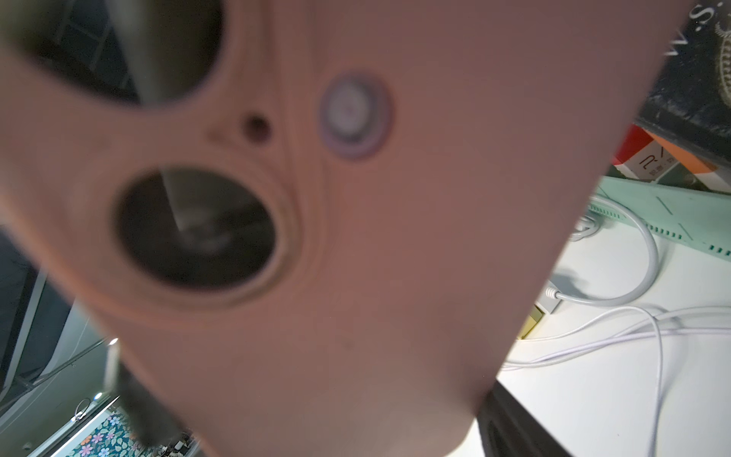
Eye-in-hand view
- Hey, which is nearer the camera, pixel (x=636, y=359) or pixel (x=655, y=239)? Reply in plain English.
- Pixel (x=636, y=359) is in front.
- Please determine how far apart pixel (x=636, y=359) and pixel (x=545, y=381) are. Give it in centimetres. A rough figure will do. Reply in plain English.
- Approximately 8 cm.
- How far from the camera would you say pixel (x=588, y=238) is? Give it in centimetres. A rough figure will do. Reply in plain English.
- It's about 36 cm away.
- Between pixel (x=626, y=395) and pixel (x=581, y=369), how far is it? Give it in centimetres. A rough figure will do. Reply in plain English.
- Roughly 4 cm in a straight line.
